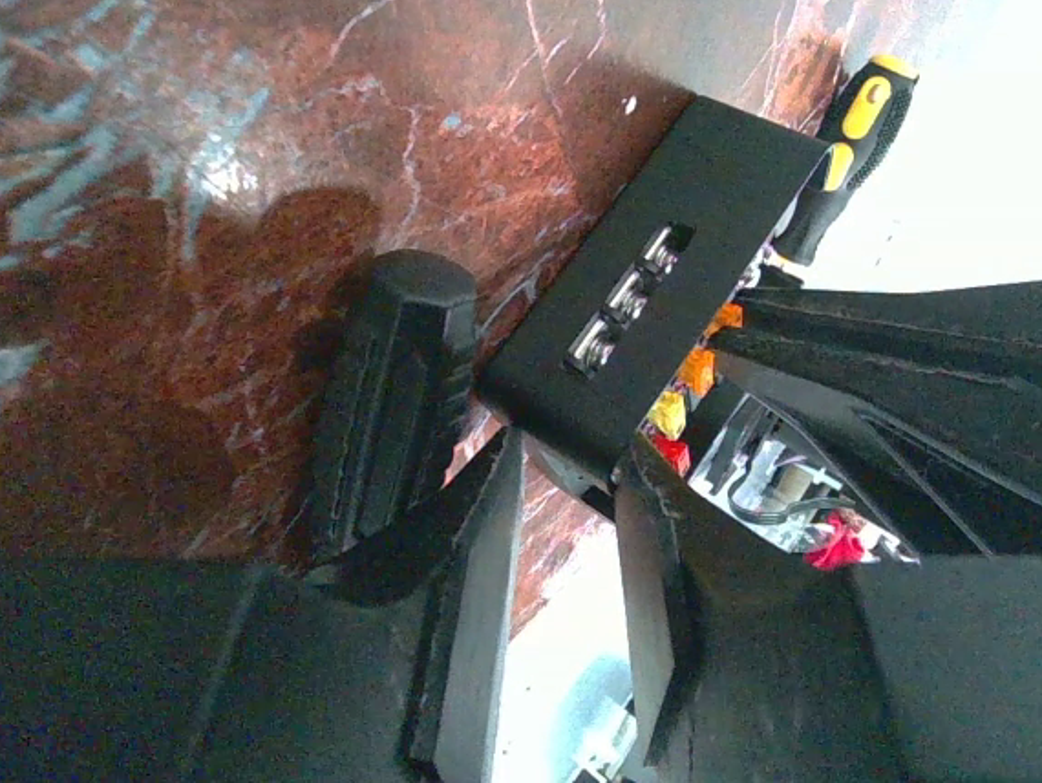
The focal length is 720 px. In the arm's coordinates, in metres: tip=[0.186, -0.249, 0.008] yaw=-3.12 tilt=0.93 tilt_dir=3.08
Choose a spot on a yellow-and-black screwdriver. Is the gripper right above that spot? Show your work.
Yellow-and-black screwdriver: at (867, 114)
Where the gripper would land: (540, 432)
Gap right in the image ≈ 0.181 m
Gap up in the image ≈ -0.026 m, after correcting for the viewing angle (in raw pixels, the point is above the landing spot)
Image right, in the arm's axes = (cos(yaw), sin(yaw)) = (cos(-3.12), sin(-3.12)) = (-1.000, -0.022)
Image up, in the arm's axes = (-sin(yaw), cos(yaw)) = (0.022, -1.000)
Move = gap right × image right + gap up × image up = 0.181 × (-1.000, -0.022) + (-0.026) × (0.022, -1.000) = (-0.182, 0.022) m
Goal = tip + move = (0.186, -0.249) + (-0.182, 0.022) = (0.004, -0.227) m
Distance to move = √((-0.182)² + 0.022²) = 0.183 m
Lined up (within 0.02 m)? 0.183 ≥ 0.02, so no
